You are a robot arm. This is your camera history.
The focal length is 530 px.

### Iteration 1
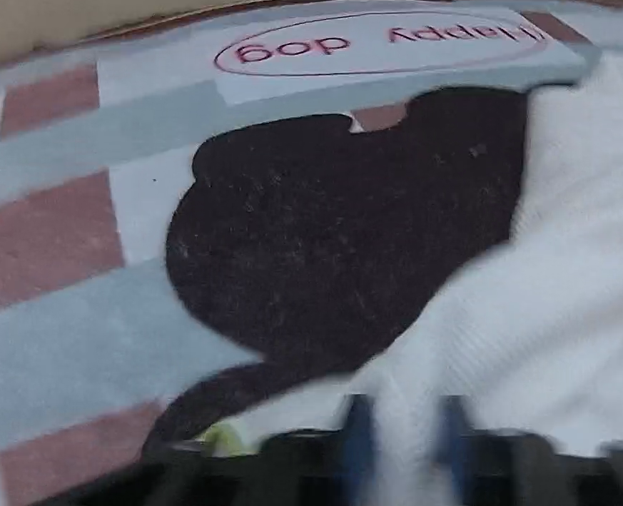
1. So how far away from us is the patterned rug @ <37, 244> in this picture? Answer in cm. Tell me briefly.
Roughly 22.7 cm from the viewpoint.

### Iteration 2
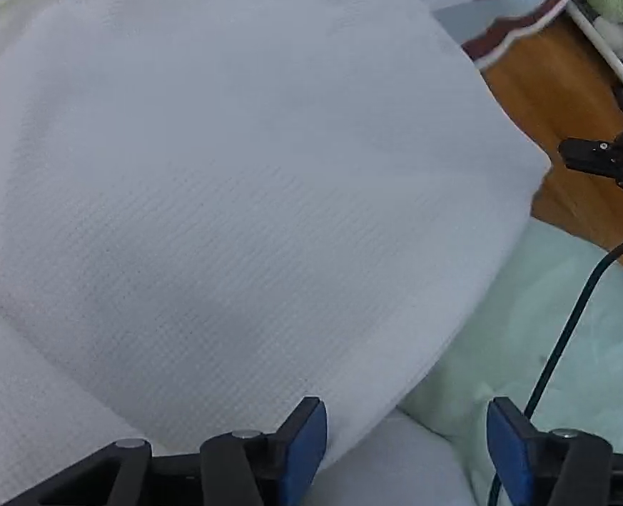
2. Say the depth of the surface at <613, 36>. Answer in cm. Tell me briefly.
It's roughly 53.9 cm from the lens.
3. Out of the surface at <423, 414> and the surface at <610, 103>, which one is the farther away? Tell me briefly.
It would be the surface at <610, 103>.
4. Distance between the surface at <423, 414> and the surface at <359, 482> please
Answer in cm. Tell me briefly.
Somewhere around 4.7 cm.
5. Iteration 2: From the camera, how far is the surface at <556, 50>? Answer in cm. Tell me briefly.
Estimated at 52.9 cm.
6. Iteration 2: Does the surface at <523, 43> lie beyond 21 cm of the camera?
Yes
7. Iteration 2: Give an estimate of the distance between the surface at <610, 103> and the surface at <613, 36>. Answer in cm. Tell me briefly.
8.7 cm or so.
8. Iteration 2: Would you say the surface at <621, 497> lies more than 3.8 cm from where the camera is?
Yes
